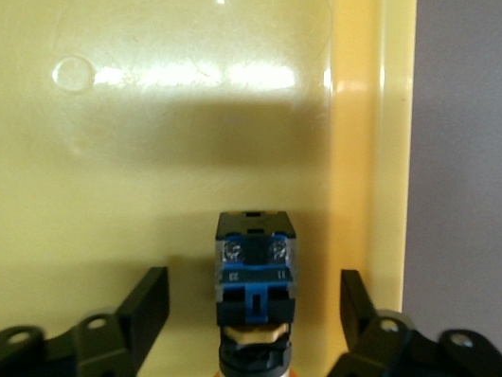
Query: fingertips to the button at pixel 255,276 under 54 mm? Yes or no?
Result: Yes.
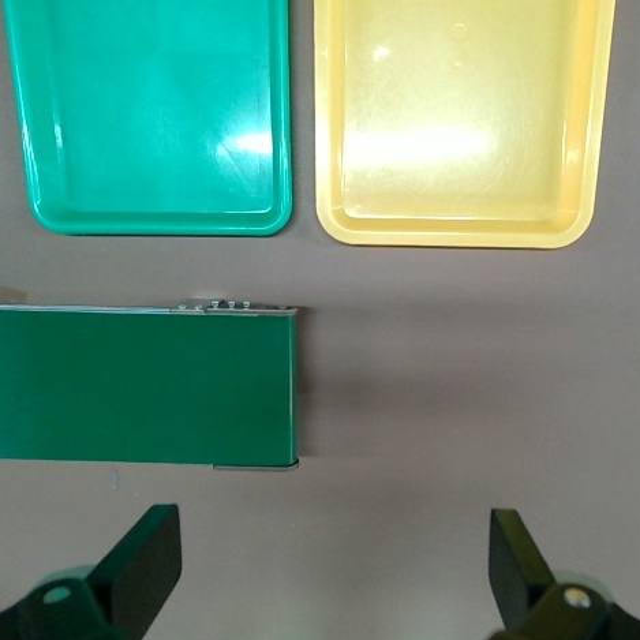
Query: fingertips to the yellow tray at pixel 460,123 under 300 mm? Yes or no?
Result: No.
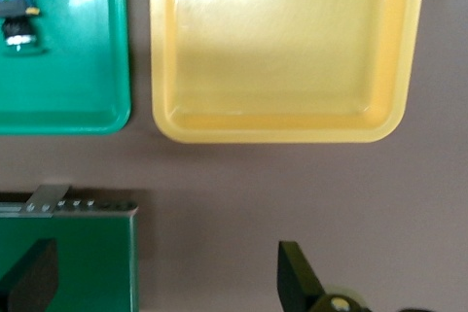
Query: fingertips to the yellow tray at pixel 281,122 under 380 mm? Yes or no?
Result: Yes.
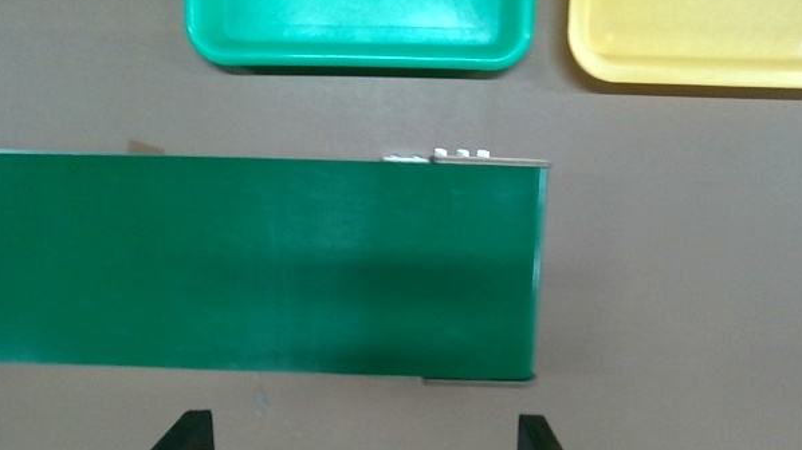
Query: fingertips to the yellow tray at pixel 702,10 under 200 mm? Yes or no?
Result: No.
